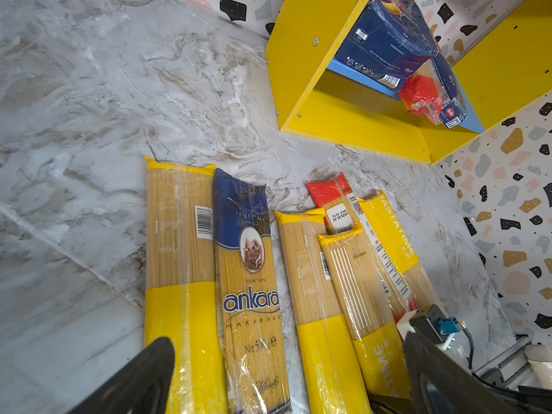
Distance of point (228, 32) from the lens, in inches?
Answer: 19.2 inches.
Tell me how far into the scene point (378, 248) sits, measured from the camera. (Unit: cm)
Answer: 39.5 centimeters.
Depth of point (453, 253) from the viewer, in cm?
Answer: 53.6 centimeters.
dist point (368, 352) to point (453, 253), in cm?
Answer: 39.2 centimeters.
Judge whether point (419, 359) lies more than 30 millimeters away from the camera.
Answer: Yes.
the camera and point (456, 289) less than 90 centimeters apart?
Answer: Yes.
